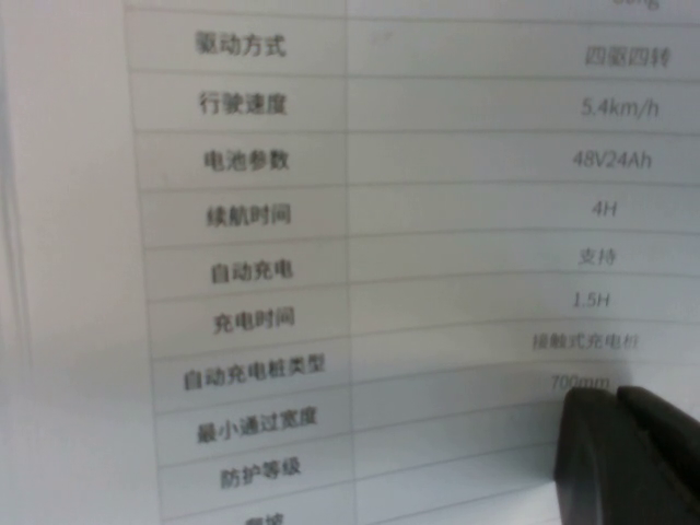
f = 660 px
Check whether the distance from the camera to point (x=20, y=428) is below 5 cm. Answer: No
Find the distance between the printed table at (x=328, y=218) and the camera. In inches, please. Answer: Approx. 4.4 in
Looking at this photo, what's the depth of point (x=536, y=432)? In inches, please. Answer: Approx. 4.7 in
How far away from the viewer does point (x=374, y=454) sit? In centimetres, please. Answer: Approx. 12.0 cm
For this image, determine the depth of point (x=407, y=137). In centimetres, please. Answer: Approx. 10.8 cm
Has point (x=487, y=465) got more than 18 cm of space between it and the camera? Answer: No
